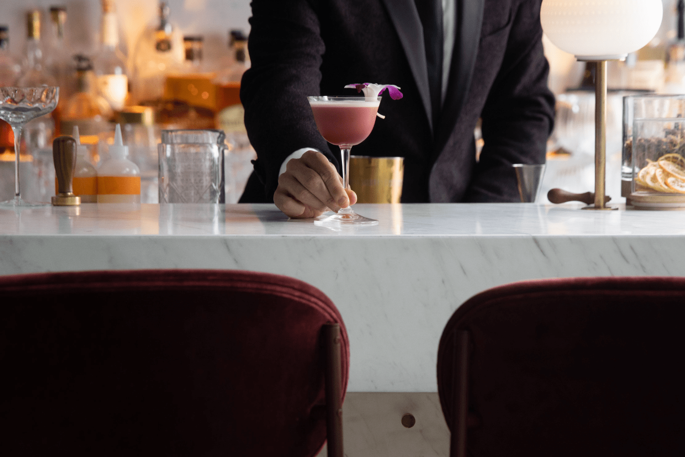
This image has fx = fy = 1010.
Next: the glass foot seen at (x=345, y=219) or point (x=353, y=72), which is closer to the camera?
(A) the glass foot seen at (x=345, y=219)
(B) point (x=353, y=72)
A
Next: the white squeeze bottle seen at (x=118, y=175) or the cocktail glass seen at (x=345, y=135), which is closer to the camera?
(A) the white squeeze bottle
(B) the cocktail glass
B
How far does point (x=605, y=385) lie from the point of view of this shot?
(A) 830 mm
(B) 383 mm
A
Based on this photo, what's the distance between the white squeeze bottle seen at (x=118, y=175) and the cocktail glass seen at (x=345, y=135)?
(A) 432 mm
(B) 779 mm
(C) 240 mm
A
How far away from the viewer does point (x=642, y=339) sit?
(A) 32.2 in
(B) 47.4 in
A
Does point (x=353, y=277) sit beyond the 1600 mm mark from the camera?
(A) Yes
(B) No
B
